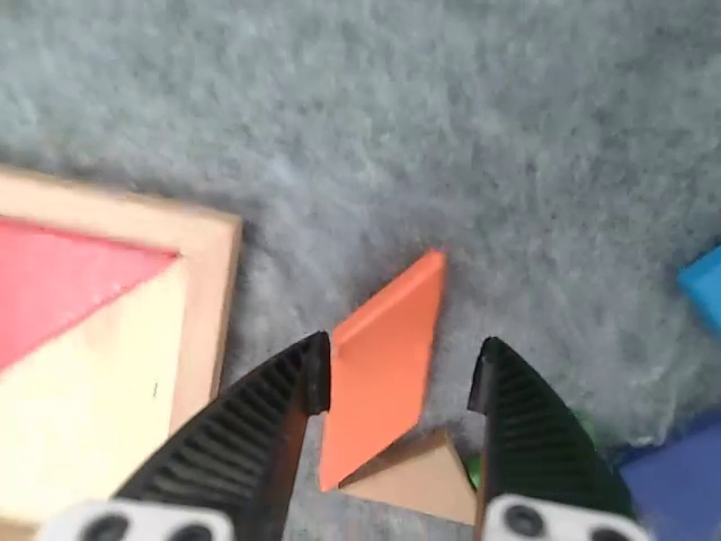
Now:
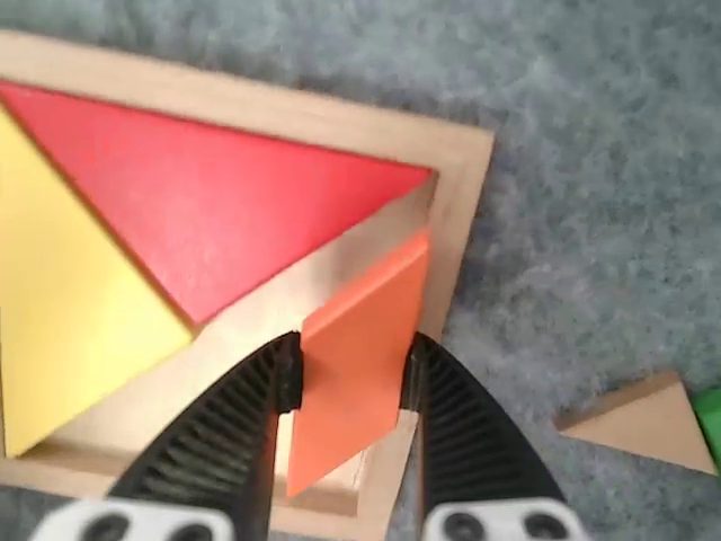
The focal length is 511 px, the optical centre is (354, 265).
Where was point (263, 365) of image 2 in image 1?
on the gripper
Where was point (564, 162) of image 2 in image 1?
[317, 246]
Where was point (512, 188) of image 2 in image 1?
[273, 267]
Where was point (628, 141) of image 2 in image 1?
[369, 228]
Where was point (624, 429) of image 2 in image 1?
[398, 487]
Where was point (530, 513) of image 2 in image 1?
on the gripper
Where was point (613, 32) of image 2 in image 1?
[341, 135]
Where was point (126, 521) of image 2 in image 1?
on the gripper
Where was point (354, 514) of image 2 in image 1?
out of view
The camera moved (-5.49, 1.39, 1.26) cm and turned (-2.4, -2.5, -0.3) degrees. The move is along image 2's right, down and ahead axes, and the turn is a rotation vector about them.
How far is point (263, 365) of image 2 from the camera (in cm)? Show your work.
Match in image 1: it moves with the camera, so can't triangulate
Depth by eye ≈ 10.7 cm
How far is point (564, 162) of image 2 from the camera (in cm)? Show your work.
Match in image 1: (317, 246)
Lens distortion: small
With the camera's turn undone = (317, 246) rotated by (2.4, 2.5, 0.3) degrees = (339, 224)
Disparity in x = 339 - 564 = -225 px
Pixels from centre = 339 - 354 = -15 px
Depth = (focal length × move right - pixels from centre × move ahead) / disparity = (511 × (-5.49) - (-15) × 1.26) / (-225) = (-2805.39 - (-18.9)) / (-225) = -2786.49 / (-225) = 12.4 cm
